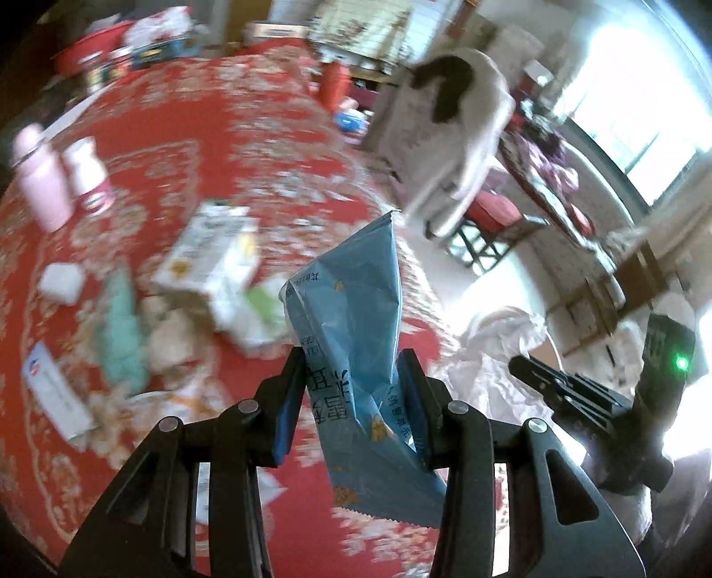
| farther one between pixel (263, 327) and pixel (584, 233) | pixel (584, 233) |
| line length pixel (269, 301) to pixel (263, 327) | 1 inch |
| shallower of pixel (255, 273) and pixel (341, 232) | pixel (255, 273) |
